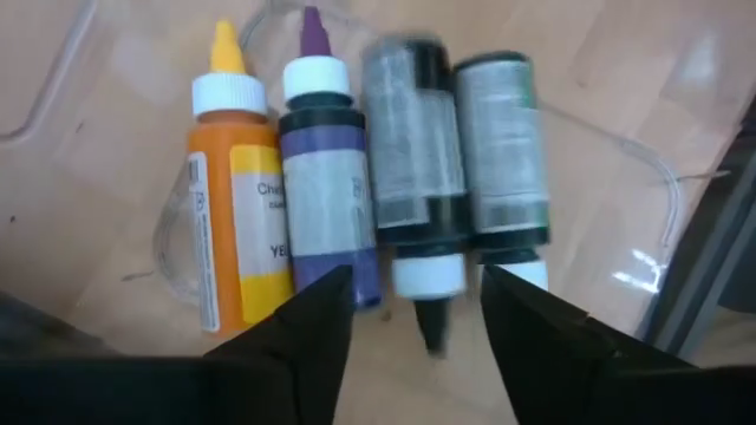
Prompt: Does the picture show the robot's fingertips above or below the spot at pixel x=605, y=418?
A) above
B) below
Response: A)

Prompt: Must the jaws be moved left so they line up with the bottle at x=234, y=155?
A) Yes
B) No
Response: A)

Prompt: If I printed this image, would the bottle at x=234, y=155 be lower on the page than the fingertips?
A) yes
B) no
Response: B)

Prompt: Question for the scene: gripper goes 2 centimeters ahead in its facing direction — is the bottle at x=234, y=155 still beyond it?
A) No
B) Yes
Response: B)

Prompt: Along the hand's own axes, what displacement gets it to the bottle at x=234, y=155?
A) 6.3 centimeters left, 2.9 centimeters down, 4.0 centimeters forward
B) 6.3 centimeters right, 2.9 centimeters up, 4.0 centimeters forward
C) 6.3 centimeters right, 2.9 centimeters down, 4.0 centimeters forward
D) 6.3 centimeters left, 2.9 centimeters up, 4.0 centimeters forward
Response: D)

